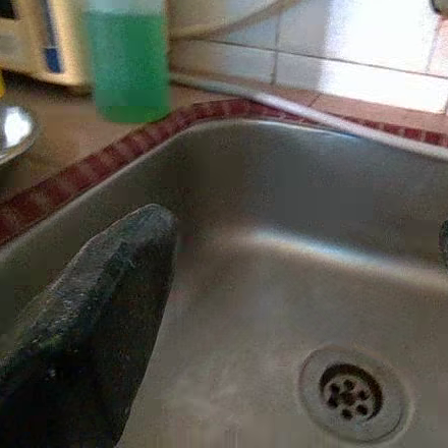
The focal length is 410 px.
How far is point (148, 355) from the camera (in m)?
0.08
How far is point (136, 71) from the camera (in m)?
0.31
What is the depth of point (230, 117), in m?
0.39
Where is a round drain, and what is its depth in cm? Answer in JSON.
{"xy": [352, 394], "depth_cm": 32.5}
